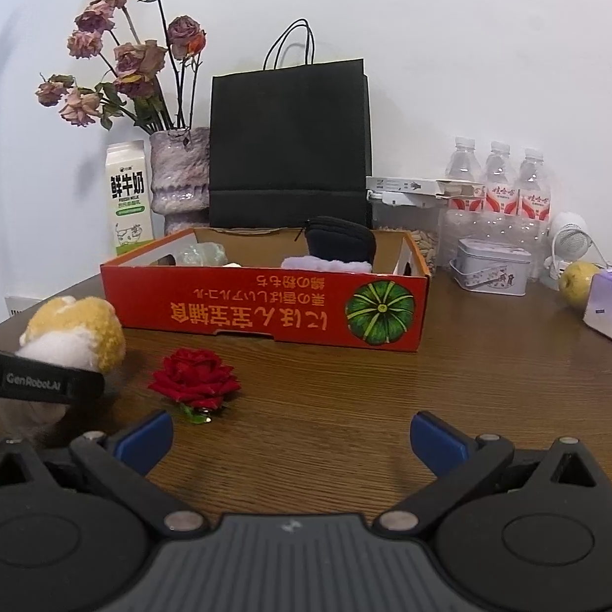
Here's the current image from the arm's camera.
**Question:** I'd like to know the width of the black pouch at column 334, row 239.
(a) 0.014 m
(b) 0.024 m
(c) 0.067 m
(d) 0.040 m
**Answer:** d

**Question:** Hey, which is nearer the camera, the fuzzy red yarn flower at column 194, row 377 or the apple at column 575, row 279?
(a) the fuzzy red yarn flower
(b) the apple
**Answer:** a

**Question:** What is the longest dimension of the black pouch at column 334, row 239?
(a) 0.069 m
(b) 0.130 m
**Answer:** a

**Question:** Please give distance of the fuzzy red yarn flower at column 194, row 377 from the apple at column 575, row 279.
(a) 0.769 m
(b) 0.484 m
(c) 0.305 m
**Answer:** b

